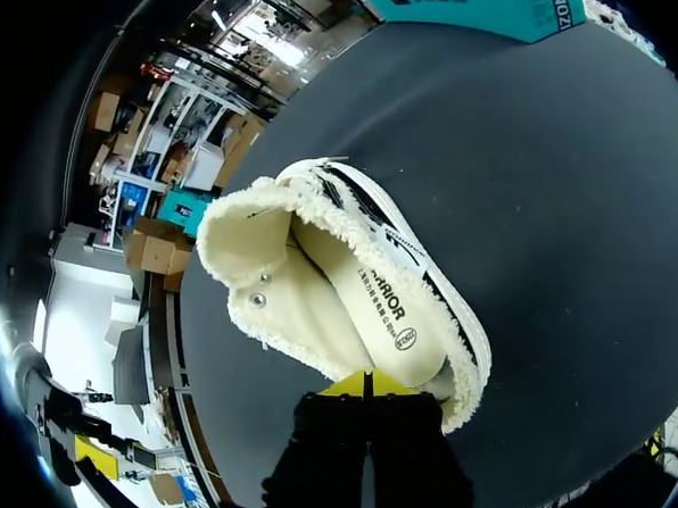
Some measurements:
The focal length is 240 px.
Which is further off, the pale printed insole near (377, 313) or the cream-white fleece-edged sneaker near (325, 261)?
cream-white fleece-edged sneaker
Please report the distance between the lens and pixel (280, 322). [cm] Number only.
13.5
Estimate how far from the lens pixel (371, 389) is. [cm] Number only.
8.5
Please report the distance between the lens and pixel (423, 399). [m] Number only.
0.069
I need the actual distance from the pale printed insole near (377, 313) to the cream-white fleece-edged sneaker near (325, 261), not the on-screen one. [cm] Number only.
6.3
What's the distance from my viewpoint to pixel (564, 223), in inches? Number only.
4.0
